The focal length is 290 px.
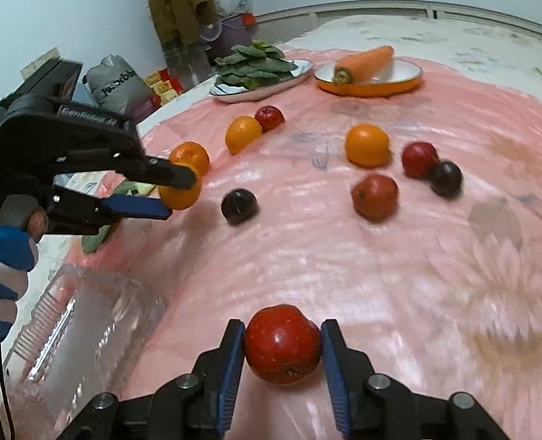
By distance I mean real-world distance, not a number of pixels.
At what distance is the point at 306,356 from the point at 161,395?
5.5 centimetres

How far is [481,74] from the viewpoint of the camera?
0.351 meters

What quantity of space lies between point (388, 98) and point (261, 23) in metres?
2.063

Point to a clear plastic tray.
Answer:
[81, 326]

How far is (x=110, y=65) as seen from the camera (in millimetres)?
1202

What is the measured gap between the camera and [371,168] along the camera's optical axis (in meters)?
0.234

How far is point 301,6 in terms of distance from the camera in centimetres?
160.5

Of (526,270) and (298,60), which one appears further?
(298,60)

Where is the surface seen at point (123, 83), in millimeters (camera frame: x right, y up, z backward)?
(-780, 751, -1262)

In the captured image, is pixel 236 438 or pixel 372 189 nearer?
pixel 236 438

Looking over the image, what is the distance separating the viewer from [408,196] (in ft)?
0.641

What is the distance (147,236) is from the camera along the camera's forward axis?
0.247 metres

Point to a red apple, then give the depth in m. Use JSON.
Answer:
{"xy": [282, 344], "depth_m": 0.095}

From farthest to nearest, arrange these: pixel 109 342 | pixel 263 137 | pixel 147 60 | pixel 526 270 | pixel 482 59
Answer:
pixel 147 60
pixel 482 59
pixel 263 137
pixel 109 342
pixel 526 270

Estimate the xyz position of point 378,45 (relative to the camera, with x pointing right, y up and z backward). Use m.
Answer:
(0.250, 0.429, -0.564)

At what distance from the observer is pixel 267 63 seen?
0.413 meters

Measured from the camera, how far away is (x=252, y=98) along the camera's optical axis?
1.402 feet

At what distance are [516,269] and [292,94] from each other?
36.9 cm

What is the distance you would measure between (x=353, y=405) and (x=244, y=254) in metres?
0.140
